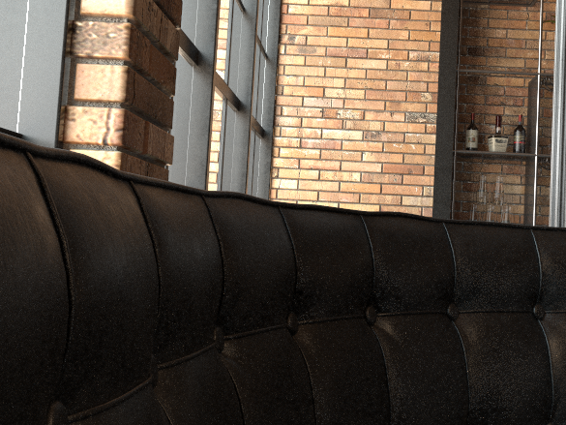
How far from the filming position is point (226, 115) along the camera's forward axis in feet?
14.4

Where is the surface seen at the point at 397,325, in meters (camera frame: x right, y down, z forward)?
(0.15, 0.14, 1.10)

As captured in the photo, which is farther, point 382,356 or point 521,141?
point 521,141

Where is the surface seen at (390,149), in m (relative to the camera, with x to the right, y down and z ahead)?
(0.74, -0.43, 5.86)

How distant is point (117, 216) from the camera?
0.51 metres

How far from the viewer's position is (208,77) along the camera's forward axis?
3470 millimetres

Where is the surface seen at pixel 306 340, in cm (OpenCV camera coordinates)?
(3, 14, 94)

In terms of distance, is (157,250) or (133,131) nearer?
(157,250)

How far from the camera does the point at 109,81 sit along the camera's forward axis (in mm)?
1778

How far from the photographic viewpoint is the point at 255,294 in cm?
82

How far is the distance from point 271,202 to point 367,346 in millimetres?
228

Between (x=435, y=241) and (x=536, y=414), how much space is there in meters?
0.30

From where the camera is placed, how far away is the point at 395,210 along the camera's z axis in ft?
19.2

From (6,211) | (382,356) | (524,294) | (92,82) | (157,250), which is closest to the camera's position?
(6,211)

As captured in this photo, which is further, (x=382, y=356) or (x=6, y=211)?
(x=382, y=356)

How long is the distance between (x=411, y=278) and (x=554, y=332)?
31 cm

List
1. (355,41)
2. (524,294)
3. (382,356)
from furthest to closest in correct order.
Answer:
(355,41) > (524,294) > (382,356)

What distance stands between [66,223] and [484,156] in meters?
6.01

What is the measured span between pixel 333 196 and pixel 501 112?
1440mm

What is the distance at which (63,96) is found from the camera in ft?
5.81

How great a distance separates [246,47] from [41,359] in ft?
14.6

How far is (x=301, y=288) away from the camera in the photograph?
0.94m

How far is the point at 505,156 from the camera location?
606cm
